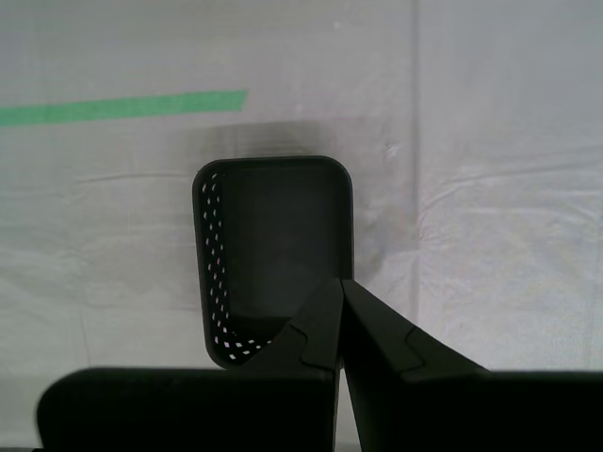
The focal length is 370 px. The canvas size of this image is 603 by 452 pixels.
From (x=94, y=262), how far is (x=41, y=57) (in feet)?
0.702

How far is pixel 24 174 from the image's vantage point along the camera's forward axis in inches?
15.19

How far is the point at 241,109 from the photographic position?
353 mm

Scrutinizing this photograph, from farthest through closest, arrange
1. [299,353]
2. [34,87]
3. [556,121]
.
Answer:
[34,87], [556,121], [299,353]

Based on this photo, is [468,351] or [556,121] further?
[468,351]

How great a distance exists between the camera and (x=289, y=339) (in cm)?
6.7

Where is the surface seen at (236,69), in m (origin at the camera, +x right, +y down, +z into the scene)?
(-0.069, -0.152, 0.347)

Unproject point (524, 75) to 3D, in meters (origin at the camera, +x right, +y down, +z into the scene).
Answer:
(0.192, -0.136, 0.323)

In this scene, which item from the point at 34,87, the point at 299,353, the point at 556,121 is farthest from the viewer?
the point at 34,87

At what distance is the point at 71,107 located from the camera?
0.369m

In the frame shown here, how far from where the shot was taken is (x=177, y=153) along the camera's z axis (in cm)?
36.7

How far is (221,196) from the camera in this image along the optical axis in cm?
36.6

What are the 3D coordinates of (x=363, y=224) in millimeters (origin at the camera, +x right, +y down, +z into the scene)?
(53, -3, 360)

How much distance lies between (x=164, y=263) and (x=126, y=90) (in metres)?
0.179

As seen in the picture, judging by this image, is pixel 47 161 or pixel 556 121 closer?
pixel 556 121

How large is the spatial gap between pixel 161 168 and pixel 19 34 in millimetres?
191

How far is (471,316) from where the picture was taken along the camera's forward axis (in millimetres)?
365

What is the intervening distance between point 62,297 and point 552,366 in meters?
0.530

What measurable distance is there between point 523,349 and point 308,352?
0.386 meters

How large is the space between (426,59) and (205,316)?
0.307 m

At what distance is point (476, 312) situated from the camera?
0.364m

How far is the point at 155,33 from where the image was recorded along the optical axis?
1.142 feet

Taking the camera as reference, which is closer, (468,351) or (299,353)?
(299,353)
